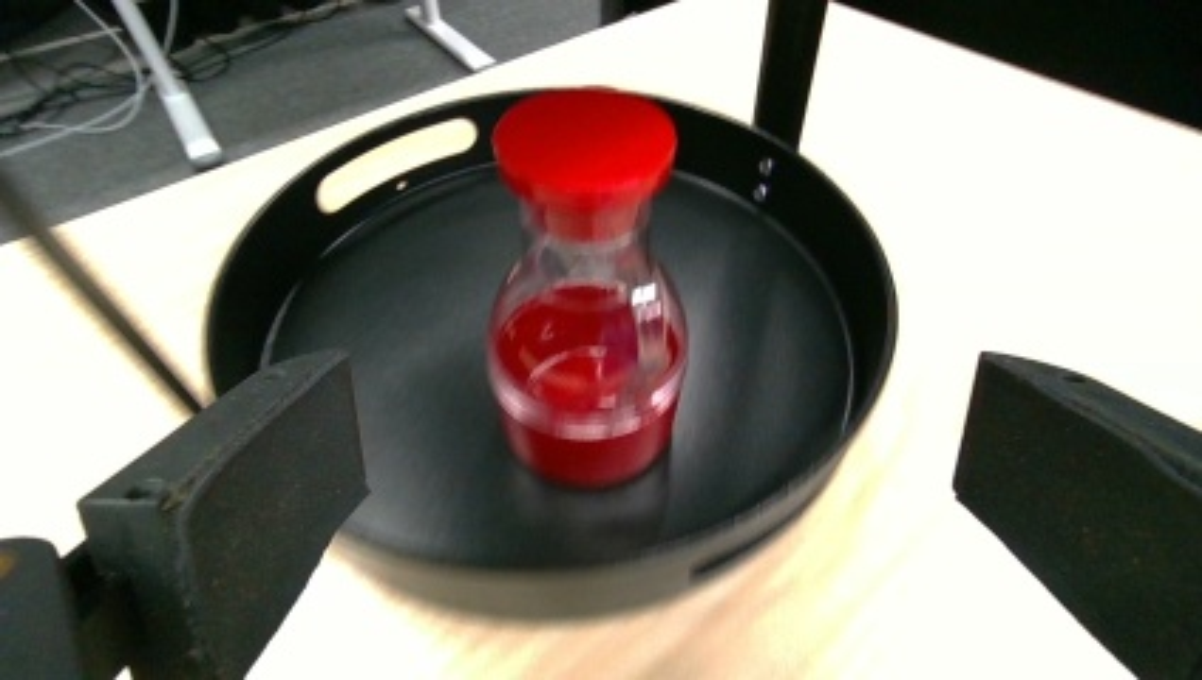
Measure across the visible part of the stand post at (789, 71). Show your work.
Physical size ≈ 2.1 cm
Opposite edges: (761, 67), (811, 75)
Size in pixels = √((811 − 761)² + (75 − 67)²) = 51 px
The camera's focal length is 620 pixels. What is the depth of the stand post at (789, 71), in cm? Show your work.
Distance from the camera = focal length × physical size / size in pixels = 620 × 2.1 / 51 = 25.5 cm
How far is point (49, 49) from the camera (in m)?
1.678
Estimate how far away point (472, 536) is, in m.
0.200
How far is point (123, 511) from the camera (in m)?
0.055
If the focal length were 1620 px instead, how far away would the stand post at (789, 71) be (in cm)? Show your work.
Distance from the camera = focal length × physical size / size in pixels = 1620 × 2.1 / 51 = 66.7 cm
